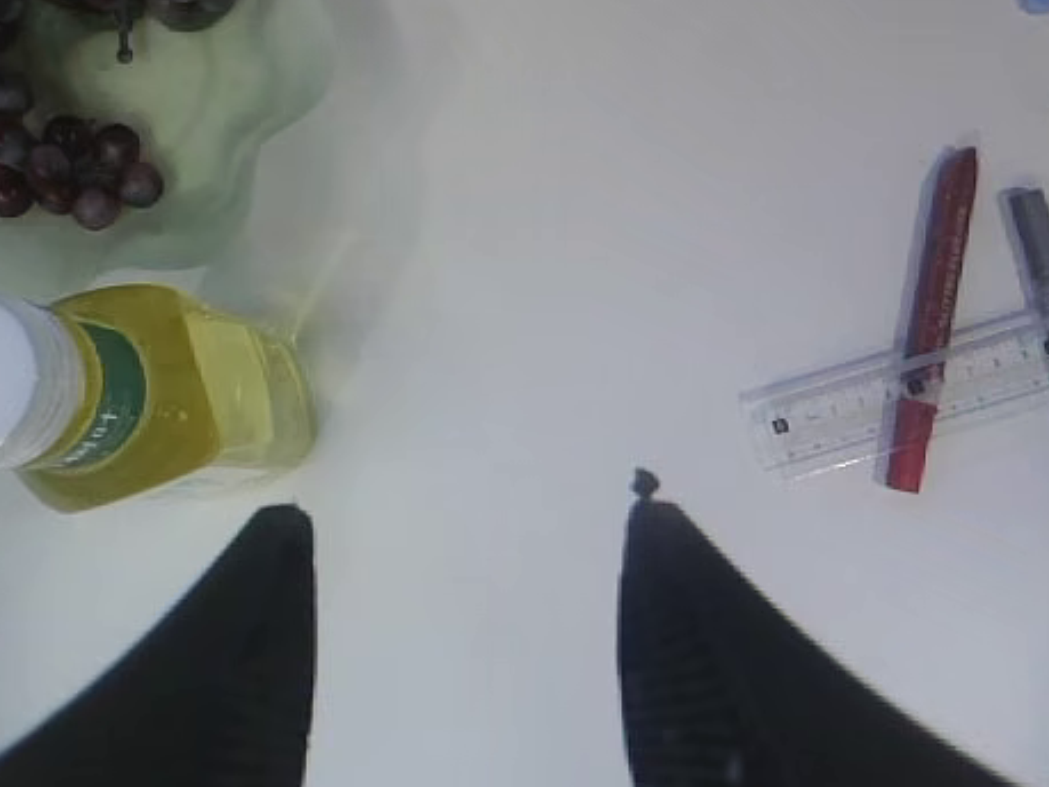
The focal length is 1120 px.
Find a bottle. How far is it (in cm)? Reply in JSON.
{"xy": [110, 394], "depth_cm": 28.6}
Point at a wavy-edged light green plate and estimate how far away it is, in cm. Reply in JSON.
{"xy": [211, 92], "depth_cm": 47.2}
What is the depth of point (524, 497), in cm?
43.5
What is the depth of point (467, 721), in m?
0.42
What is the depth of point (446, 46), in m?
0.47
